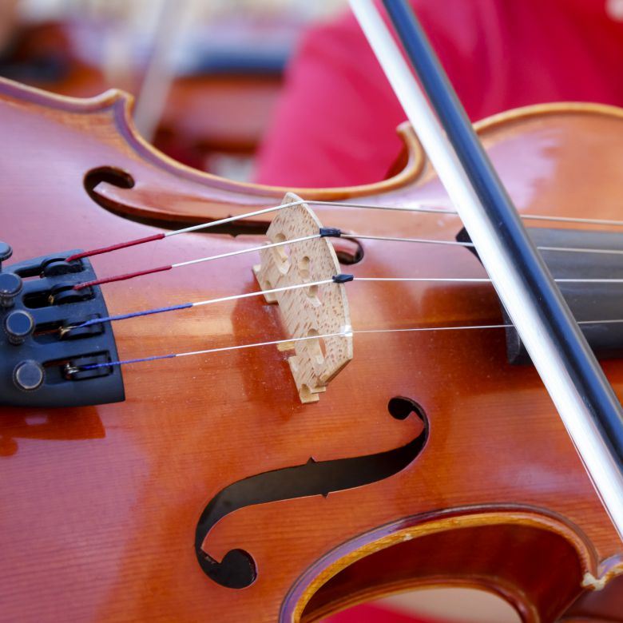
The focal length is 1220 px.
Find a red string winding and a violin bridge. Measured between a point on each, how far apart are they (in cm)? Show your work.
Red string winding: at (114, 247), depth ≈ 23.8 cm
Violin bridge: at (306, 299), depth ≈ 24.5 cm
Difference across the image ≈ 3.9 cm
Depth difference = 24.5 - 23.8 = 0.7 cm
Total distance = √(difference across the image² + depth difference²) = √(3.9² + 0.7²) = 4.0 cm
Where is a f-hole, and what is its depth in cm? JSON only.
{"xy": [300, 487], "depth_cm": 24.5}
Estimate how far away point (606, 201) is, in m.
0.315
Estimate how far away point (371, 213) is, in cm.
28.5
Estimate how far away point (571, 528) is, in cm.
26.4
